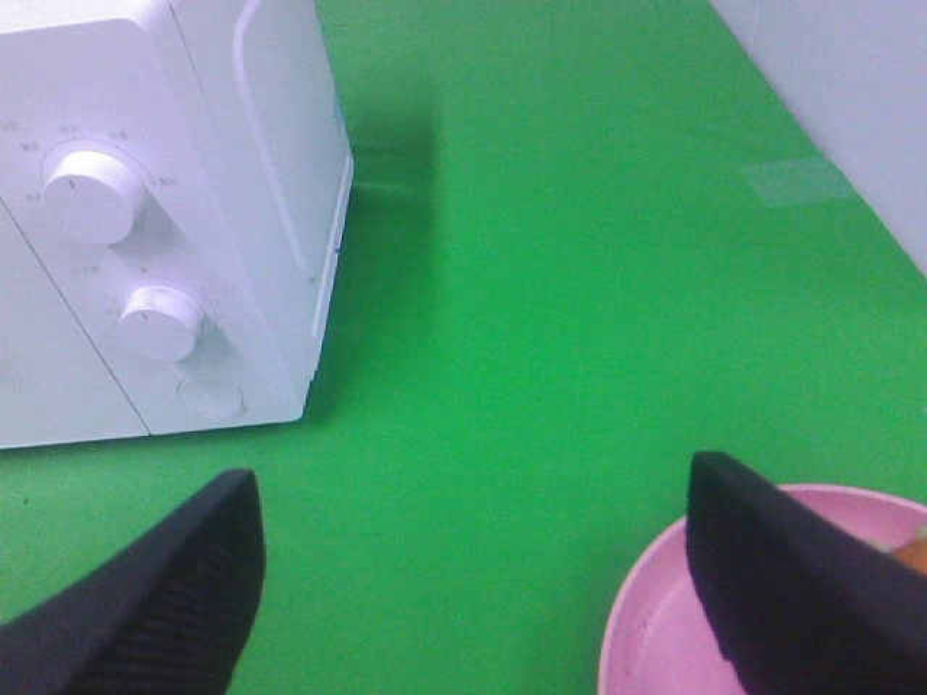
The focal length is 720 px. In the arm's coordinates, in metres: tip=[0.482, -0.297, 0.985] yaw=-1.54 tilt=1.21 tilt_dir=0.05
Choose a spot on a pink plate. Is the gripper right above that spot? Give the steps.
Pink plate: pixel (674, 624)
Going straight down, the gripper lands: below the picture
Offset right in the picture ≈ 0.091 m
Offset up in the picture ≈ 0.084 m
Picture right, in the arm's axes = (cos(yaw), sin(yaw)) = (cos(-1.54), sin(-1.54)) = (0.031, -1.000)
Picture up, in the arm's axes = (-sin(yaw), cos(yaw)) = (1.000, 0.031)
Move = offset right * picture right + offset up * picture up = 0.091 * (0.031, -1.000) + 0.084 * (1.000, 0.031) = (0.087, -0.088) m
Target = tip + move = (0.482, -0.297) + (0.087, -0.088) = (0.569, -0.385) m
Distance to move = sqrt(0.087^2 + (-0.088)^2) = 0.124 m
Lined up (within 0.02 m)? 0.124 >= 0.02, so no
